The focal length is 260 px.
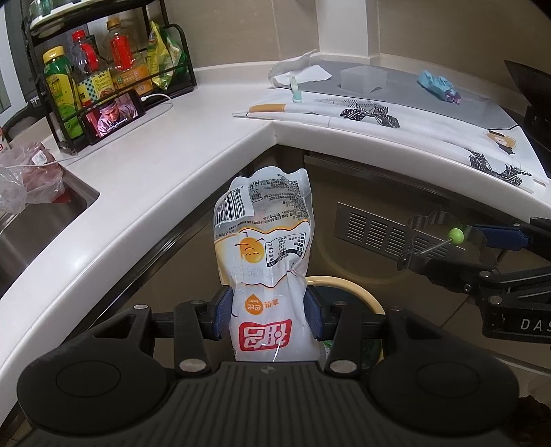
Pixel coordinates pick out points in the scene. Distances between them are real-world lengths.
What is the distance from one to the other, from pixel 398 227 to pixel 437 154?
0.469 ft

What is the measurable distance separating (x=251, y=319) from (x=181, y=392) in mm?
75

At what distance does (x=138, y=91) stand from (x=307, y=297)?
662 millimetres

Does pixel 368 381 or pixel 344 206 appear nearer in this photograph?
pixel 368 381

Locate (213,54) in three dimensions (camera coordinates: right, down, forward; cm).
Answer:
(-15.8, -48.7, 57.6)

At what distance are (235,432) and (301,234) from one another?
0.344 feet

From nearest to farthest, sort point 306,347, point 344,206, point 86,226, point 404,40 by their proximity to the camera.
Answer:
point 306,347, point 86,226, point 344,206, point 404,40

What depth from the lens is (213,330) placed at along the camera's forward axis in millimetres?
95

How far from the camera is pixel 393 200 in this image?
342 mm

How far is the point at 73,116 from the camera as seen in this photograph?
407mm

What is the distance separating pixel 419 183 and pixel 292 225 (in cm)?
24.4

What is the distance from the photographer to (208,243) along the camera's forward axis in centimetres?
33.8

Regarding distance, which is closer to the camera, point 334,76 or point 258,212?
point 258,212

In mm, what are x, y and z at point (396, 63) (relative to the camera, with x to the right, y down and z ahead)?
(385, -517, 603)

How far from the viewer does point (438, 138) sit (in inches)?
10.32

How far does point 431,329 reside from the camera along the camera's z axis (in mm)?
73

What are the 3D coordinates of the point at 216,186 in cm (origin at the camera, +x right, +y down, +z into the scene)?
(-6.7, -5.5, 30.9)

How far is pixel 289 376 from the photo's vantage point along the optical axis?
58mm

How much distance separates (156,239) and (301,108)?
0.264 m

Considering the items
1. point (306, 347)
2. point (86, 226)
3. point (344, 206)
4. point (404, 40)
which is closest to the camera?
point (306, 347)

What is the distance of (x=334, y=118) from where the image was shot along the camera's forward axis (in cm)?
31.6

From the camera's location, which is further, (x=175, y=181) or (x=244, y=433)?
(x=175, y=181)

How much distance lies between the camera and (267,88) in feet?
1.722
